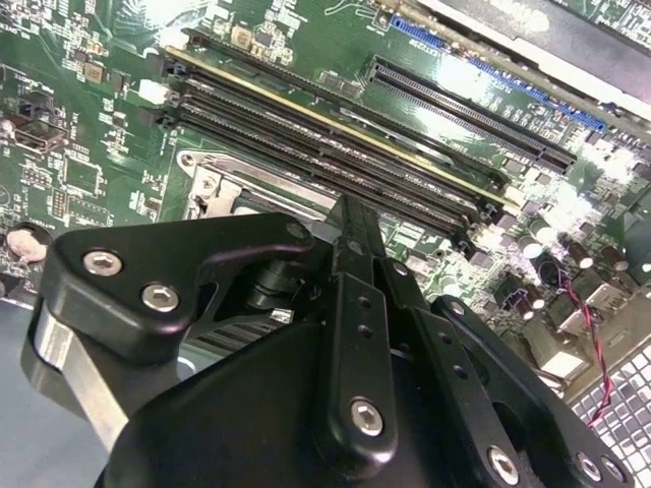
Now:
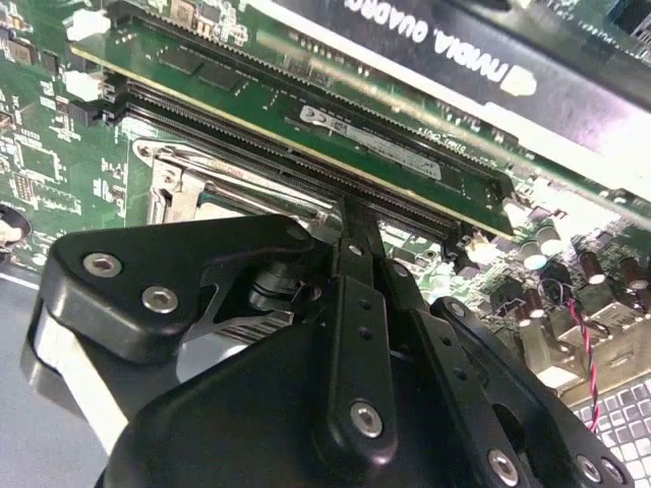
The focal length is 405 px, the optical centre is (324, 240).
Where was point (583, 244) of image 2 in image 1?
[569, 235]
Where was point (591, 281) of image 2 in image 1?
[581, 265]
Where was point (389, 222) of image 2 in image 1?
[403, 223]
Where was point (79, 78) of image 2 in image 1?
[152, 86]
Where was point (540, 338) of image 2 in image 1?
[543, 330]
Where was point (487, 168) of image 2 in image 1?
[485, 166]
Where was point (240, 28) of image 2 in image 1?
[287, 51]
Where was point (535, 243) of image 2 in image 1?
[530, 236]
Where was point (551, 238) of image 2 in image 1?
[544, 226]
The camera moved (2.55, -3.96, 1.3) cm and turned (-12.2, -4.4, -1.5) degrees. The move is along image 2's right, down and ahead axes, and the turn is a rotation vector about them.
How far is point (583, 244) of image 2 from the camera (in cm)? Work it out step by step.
Same point in image 1: (569, 235)
Lens distortion: small
With the camera's turn undone = (569, 235) rotated by (12.2, 4.4, 1.5) degrees = (622, 152)
Parallax in y = 152 - 244 = -92 px
Pixels from centre = 152 - 240 = -88 px
Depth = (focal length * move down - pixels from centre * move ahead) / parallax = (405 * (-3.96) - (-88) * 1.3) / (-92) = (-1603.8 - (-114.4)) / (-92) = -1489.4 / (-92) = 16.2 cm
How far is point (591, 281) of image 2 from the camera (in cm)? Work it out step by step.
Same point in image 1: (581, 265)
Lens distortion: small
With the camera's turn undone = (581, 265) rotated by (12.2, 4.4, 1.5) degrees = (630, 185)
Parallax in y = 185 - 281 = -96 px
Pixels from centre = 185 - 240 = -55 px
Depth = (focal length * move down - pixels from centre * move ahead) / parallax = (405 * (-3.96) - (-55) * 1.3) / (-96) = (-1603.8 - (-71.5)) / (-96) = -1532.3 / (-96) = 16.0 cm
